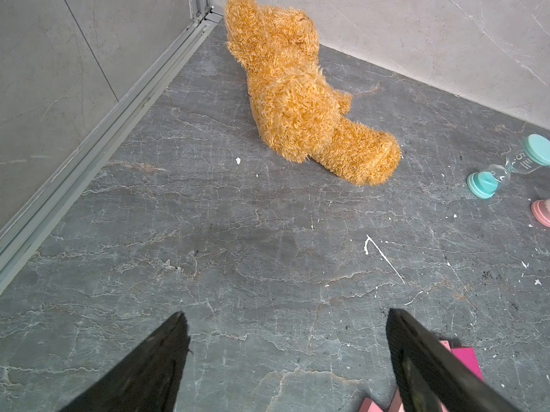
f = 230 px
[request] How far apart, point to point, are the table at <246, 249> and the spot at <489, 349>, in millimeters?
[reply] The direct distance between the table at <246, 249> and the spot at <489, 349> works out to 303mm.
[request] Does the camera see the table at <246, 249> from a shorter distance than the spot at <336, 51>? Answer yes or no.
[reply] Yes.
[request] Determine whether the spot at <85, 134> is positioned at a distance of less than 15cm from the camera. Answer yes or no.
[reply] No.
